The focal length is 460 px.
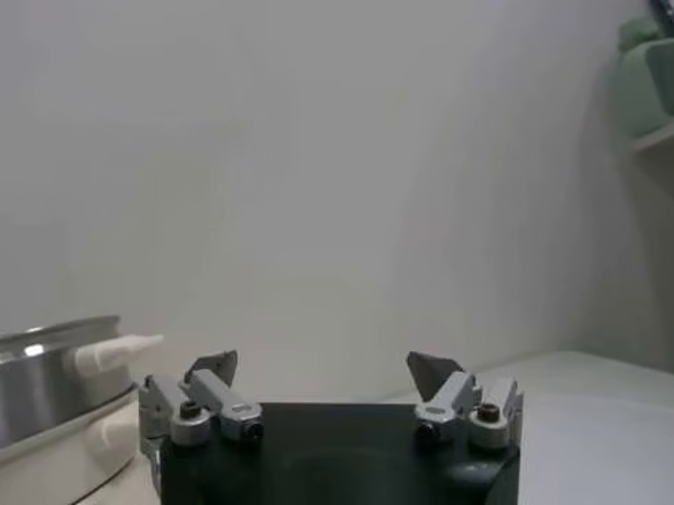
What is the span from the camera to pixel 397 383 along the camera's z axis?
0.686 metres

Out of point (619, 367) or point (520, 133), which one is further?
point (520, 133)

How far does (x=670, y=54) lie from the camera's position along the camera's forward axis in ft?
2.237

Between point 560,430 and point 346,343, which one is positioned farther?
point 346,343

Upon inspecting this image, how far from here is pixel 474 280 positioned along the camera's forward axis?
701 millimetres

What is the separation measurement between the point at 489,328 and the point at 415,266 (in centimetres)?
14.5

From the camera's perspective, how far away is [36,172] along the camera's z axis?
67.7 cm

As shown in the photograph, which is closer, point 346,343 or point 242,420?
point 242,420

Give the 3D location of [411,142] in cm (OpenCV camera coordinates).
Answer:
(11.1, -16.8, 70.3)

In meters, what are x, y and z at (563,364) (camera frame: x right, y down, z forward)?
(0.303, 0.150, 0.630)

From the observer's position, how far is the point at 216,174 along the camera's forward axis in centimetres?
68.7

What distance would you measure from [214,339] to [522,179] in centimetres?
52.5

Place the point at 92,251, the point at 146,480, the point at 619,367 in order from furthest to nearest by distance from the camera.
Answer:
the point at 92,251
the point at 619,367
the point at 146,480

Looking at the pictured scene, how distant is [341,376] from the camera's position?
26.81 inches

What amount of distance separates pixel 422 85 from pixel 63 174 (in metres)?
0.572

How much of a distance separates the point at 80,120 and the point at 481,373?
0.727 meters

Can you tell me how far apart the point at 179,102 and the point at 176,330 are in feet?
1.152

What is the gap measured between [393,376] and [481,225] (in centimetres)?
26.3

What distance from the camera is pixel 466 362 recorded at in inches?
27.32

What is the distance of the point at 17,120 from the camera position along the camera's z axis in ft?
2.229

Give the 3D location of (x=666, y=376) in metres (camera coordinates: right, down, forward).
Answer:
(0.348, 0.132, 0.505)

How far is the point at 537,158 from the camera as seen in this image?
28.18 inches

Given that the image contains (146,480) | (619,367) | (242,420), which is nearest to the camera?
(242,420)
